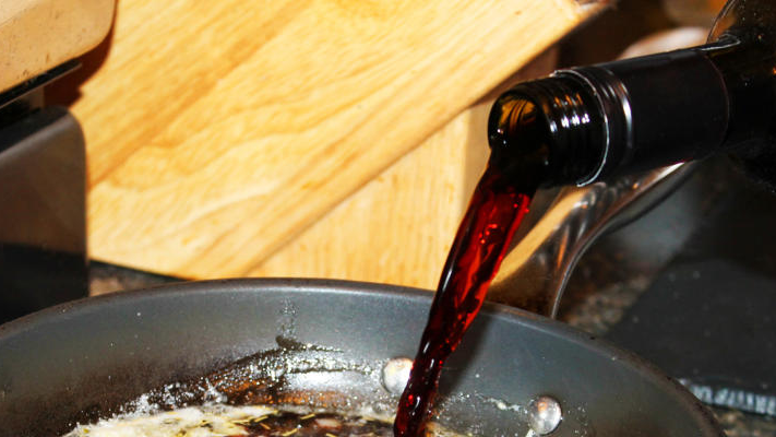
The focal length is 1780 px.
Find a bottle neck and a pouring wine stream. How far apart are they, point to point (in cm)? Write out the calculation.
Bottle neck: at (616, 116), depth ≈ 50.6 cm
Pouring wine stream: at (449, 332), depth ≈ 56.3 cm
Offset across the image ≈ 7.5 cm
Depth offset = 56.3 - 50.6 = 5.7 cm
Straight-line distance = √(offset across the image² + depth offset²) = √(7.5² + 5.7²) = 9.4 cm
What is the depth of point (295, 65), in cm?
67.9
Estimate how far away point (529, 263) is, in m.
0.65
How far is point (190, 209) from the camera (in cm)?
72.7
